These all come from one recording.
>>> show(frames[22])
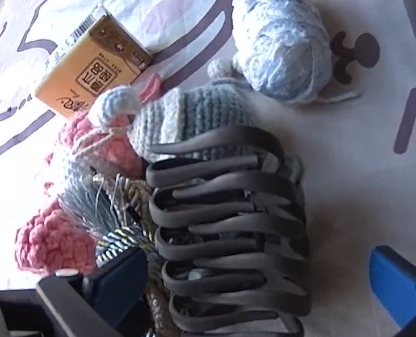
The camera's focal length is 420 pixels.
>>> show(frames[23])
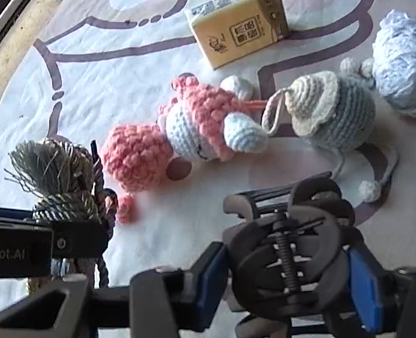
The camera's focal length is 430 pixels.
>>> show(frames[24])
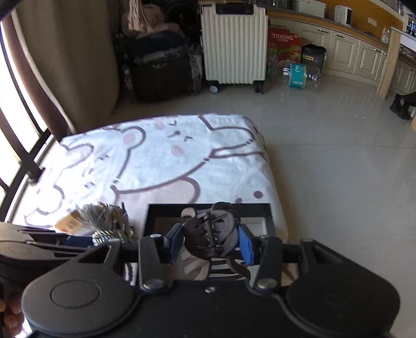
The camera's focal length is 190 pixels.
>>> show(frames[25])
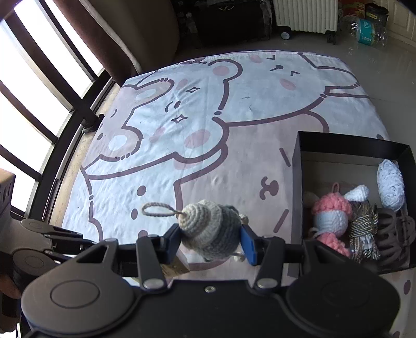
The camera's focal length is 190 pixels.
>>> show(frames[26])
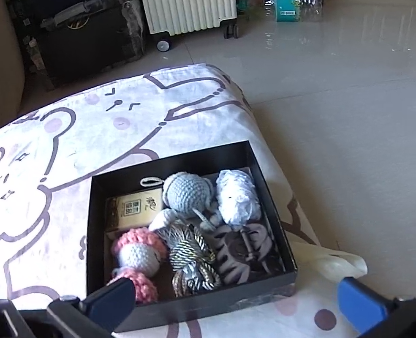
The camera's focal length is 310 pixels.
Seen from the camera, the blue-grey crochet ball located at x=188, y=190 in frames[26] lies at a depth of 0.34 metres.
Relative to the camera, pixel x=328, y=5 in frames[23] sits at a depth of 0.35 metres.
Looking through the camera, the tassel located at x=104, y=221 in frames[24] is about 0.17 metres away.
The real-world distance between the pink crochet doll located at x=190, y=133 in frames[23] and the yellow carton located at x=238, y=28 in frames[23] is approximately 0.10 metres.
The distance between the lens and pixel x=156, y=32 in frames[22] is 0.30 metres.
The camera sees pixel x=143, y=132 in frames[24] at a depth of 0.54 metres.
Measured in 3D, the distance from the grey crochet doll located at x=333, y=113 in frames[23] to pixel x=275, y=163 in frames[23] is 0.06 metres.
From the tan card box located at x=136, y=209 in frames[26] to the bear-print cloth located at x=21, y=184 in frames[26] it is 0.28 metres.
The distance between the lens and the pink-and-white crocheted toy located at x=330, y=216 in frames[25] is 0.18 metres.
